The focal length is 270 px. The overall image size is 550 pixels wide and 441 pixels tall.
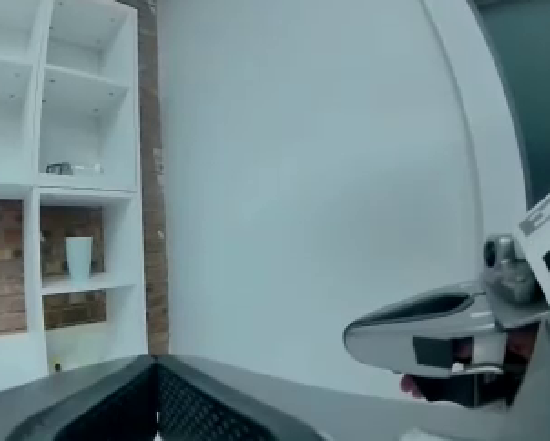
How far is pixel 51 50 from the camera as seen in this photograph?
26.34 inches

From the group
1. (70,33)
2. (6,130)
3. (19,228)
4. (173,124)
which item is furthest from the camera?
(173,124)

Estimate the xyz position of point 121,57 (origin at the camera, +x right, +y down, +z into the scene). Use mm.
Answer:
(-463, -560, 735)

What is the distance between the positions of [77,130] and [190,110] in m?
0.47

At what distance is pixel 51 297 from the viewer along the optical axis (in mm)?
696

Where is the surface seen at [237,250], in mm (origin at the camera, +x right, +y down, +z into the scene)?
(-123, 103, 947)

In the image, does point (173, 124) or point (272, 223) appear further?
point (173, 124)

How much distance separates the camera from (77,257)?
1.974 feet

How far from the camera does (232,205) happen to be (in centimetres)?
96.1

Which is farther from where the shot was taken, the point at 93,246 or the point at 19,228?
the point at 93,246

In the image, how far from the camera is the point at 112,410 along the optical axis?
2.48 inches

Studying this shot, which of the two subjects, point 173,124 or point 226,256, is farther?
point 173,124

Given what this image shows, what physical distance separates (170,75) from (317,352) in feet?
4.13

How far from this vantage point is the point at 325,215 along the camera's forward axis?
0.80 m

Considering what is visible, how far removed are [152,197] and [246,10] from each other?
0.85m

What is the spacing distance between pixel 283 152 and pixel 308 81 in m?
0.23

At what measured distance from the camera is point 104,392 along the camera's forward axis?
0.06 metres

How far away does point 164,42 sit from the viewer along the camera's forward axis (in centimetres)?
115.5

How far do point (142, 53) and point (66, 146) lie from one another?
696 millimetres

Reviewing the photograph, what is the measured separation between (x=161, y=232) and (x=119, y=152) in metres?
0.48

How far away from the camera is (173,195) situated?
111.6 centimetres

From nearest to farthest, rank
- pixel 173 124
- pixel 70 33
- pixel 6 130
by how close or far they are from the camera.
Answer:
pixel 6 130, pixel 70 33, pixel 173 124

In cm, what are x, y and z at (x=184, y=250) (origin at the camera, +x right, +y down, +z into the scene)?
(-36.0, 12.5, 108.1)
